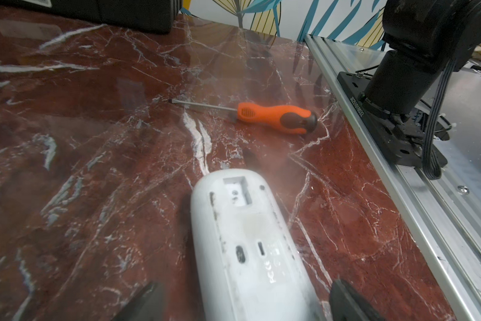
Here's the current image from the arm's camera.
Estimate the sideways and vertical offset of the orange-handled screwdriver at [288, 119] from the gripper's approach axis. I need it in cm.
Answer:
4 cm right, then 4 cm up.
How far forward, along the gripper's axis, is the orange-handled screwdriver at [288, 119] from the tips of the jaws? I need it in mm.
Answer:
About 146 mm.
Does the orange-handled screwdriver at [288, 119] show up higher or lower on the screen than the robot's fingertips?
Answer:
Higher.
